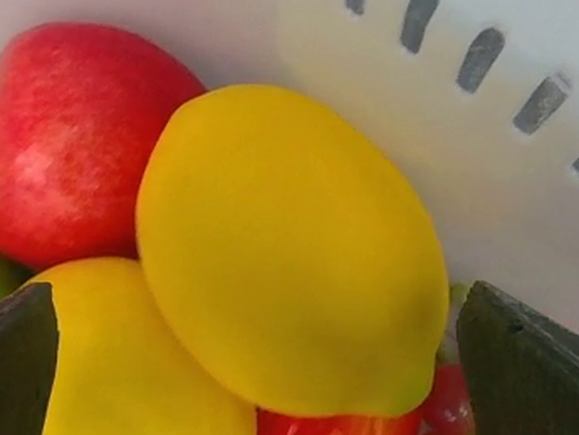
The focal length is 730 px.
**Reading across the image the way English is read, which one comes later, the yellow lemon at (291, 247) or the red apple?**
the yellow lemon

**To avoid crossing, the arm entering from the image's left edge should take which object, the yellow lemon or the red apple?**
the red apple

